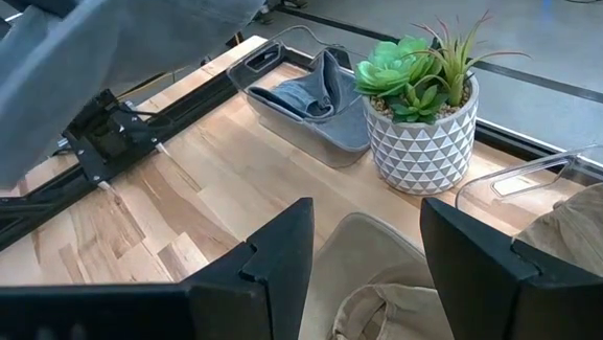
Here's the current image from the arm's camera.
Left/right direction to push the cloth at (x=602, y=231) to the potted succulent at (x=416, y=82): left.
Along the image's vertical axis, the potted succulent at (x=416, y=82) is displaced from the cloth at (x=602, y=231) in this direction: up.
